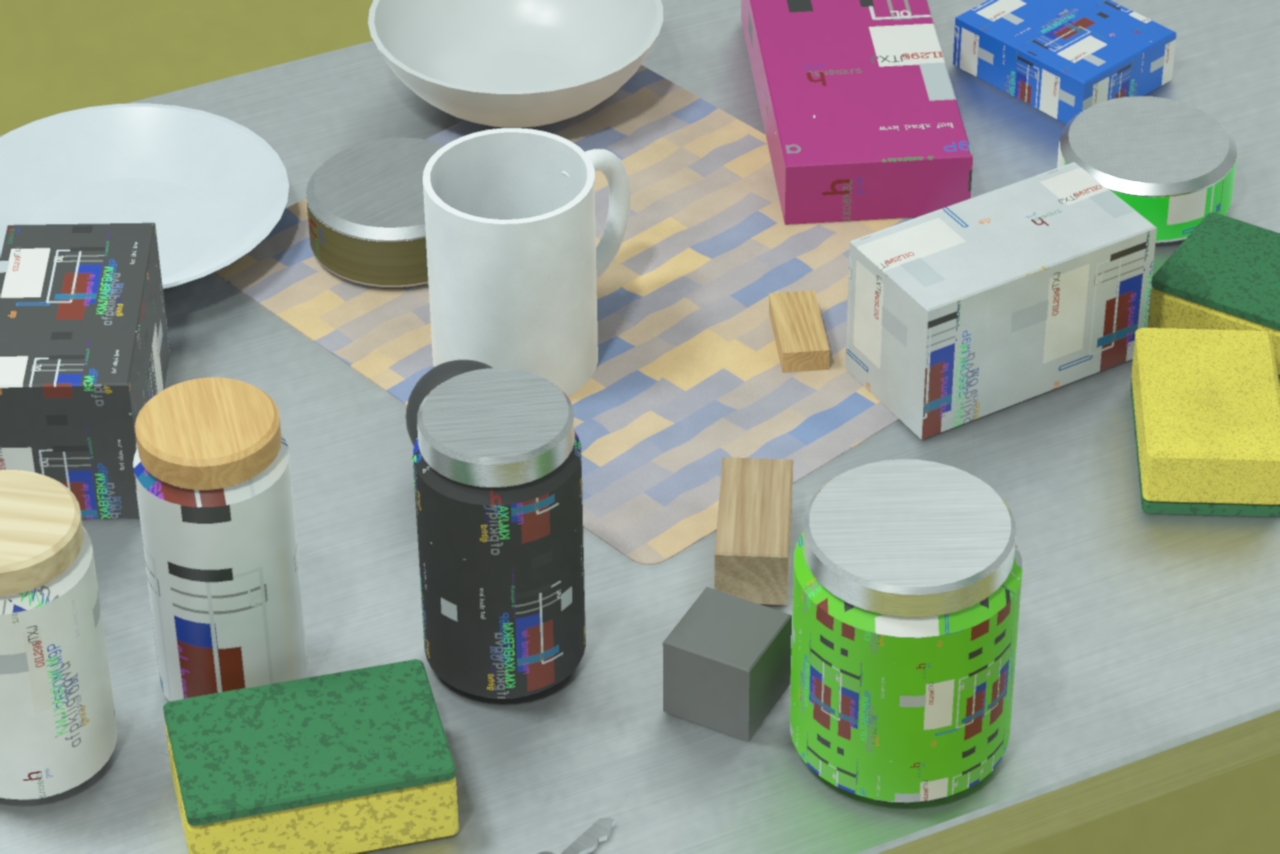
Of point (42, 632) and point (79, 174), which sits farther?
point (79, 174)

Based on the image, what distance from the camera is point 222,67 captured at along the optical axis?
3.200 m

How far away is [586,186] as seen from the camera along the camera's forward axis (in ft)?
5.034

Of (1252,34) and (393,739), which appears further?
(1252,34)

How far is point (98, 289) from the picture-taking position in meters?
1.524

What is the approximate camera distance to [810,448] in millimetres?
1549

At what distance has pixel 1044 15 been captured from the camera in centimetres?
178.4

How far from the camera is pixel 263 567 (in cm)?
136.3

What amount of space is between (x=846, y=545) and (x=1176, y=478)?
23.3 cm

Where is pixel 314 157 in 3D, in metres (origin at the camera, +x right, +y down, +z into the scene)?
(-0.162, -0.134, 1.739)

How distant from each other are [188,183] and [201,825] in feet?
1.560

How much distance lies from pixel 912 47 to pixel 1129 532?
1.144ft

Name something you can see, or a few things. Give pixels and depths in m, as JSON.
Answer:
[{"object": "sponge", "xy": [1206, 422], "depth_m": 1.508}, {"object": "bowl", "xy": [515, 53], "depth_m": 1.806}]

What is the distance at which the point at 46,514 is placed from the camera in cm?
132.6

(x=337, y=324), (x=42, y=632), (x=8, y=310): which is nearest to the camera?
(x=42, y=632)

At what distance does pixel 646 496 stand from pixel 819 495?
7.42 inches

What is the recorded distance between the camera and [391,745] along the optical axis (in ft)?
4.422

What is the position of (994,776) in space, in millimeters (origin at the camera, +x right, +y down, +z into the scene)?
(140, 138, 1384)
